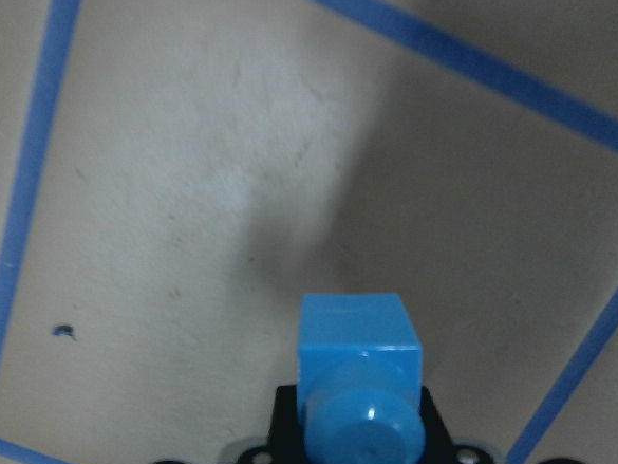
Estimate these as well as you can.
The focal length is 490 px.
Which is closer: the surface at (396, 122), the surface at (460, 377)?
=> surface at (396, 122)
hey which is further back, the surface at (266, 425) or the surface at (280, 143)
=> surface at (266, 425)
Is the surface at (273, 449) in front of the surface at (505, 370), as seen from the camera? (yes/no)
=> Yes
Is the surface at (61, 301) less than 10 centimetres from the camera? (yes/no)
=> No
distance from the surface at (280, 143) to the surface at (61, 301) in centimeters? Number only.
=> 11.6
